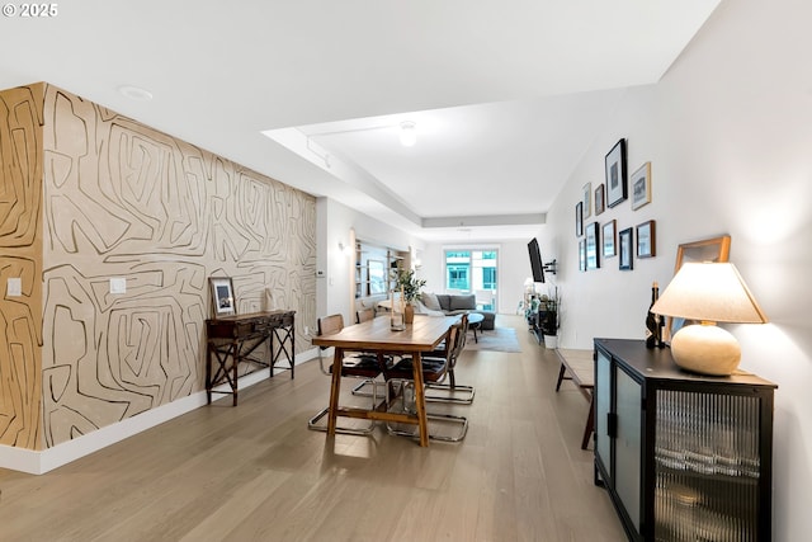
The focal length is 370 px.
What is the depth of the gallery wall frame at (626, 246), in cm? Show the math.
Edges: (625, 228), (625, 270)
True size ≈ 29.4 cm
Size in the image = 270 − 228 = 42 px
Distance = focal length × true size / size in the image = 370 × 29.4 / 42 = 259.0 cm
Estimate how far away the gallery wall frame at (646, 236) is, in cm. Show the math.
Edges: (645, 221), (645, 258)
True size ≈ 22.3 cm
Size in the image = 258 − 221 = 37 px
Distance = focal length × true size / size in the image = 370 × 22.3 / 37 = 223.0 cm
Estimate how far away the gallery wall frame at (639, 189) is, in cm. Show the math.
Edges: (641, 165), (641, 207)
True size ≈ 26.7 cm
Size in the image = 207 − 165 = 42 px
Distance = focal length × true size / size in the image = 370 × 26.7 / 42 = 235.2 cm
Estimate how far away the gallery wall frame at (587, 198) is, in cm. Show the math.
Edges: (586, 182), (587, 218)
True size ≈ 38.0 cm
Size in the image = √((587 − 586)² + (218 − 182)²) = 36 px
Distance = focal length × true size / size in the image = 370 × 38.0 / 36 = 390.6 cm
